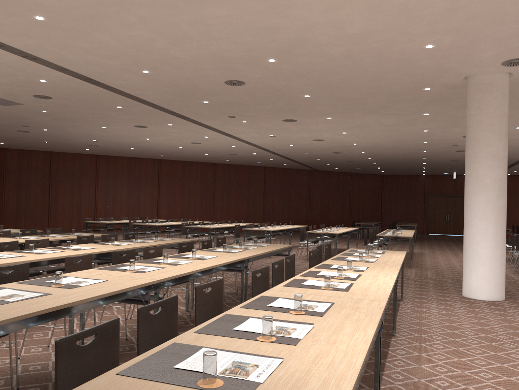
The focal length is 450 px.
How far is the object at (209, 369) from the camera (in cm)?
174.7
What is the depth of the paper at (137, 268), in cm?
475.4
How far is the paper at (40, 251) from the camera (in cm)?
606.4
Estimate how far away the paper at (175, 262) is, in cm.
538.9
